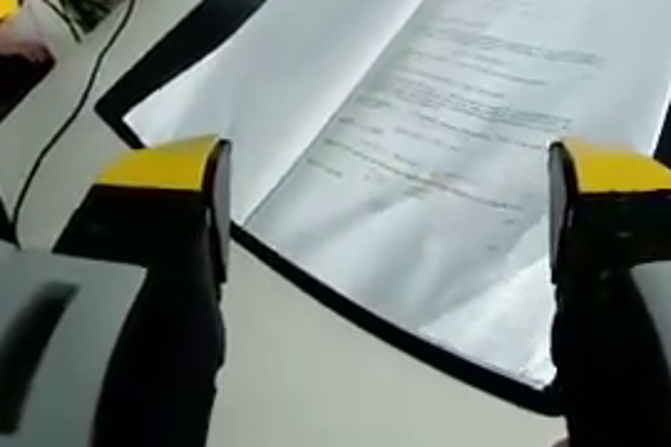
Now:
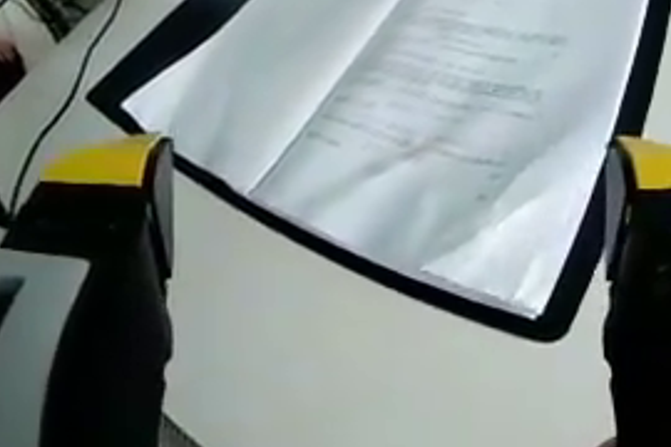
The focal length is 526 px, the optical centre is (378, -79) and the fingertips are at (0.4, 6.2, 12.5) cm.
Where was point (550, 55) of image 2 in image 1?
[581, 77]
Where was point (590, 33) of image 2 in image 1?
[627, 49]
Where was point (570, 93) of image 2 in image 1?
[602, 119]
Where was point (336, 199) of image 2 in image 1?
[334, 237]
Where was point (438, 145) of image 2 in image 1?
[448, 181]
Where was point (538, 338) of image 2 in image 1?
[544, 412]
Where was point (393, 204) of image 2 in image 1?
[395, 248]
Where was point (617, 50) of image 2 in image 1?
[658, 68]
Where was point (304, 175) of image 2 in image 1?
[300, 207]
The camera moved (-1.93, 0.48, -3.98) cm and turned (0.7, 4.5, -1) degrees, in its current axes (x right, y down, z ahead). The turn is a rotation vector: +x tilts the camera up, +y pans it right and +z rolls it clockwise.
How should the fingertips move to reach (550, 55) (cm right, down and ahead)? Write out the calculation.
Same point in image 1: (581, 77)
Lens distortion: too large to triangulate
Depth by eye: about 30.1 cm
Right of the camera: about 10.5 cm
Down from the camera: about 8.2 cm
From the fingertips = (right, down, depth) - fingertips = (10.5, 8.2, 30.1) - (0.4, 6.2, 12.5) = (10.1, 2.0, 17.6) cm
Between the fingers? no
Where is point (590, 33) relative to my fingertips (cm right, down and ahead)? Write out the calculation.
Same point in image 1: (627, 49)
Lens distortion: too large to triangulate
Depth by eye: about 30.4 cm
Right of the camera: about 13.2 cm
Down from the camera: about 7.0 cm
From the fingertips = (right, down, depth) - fingertips = (13.2, 7.0, 30.4) - (0.4, 6.2, 12.5) = (12.8, 0.8, 17.9) cm
Between the fingers? no
